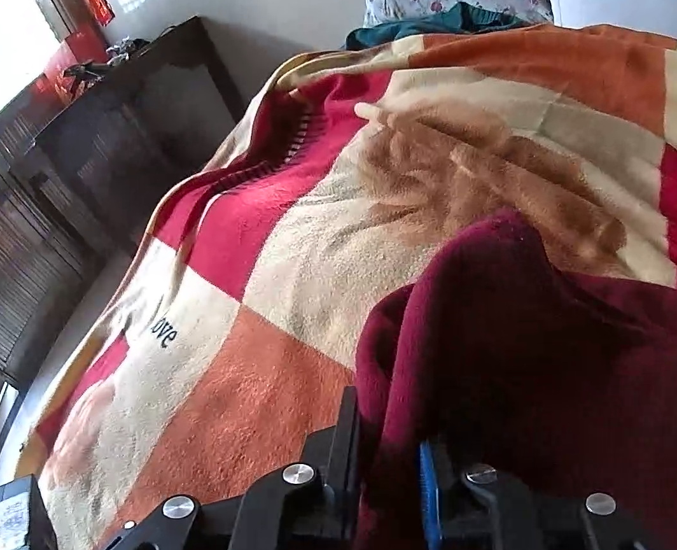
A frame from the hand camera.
> If I'm looking through this camera, how far away is the spot at pixel column 588, row 216?
19.1 cm
> Please give distance of the spot at pixel column 168, row 66 from the spot at pixel column 630, row 81.
160.1 cm
> How far does the spot at pixel column 662, row 318 lie from the point of view of this shot?
12.5 cm
> How far off is the spot at pixel column 90, row 317 from the spot at pixel column 406, row 364?
211.2 cm
> Determine whether the spot at pixel column 406, row 364 is positioned at a distance of less than 15 cm from the camera. Yes or no?
yes
> Depth reading at the spot at pixel column 150, row 109?
146.8 cm
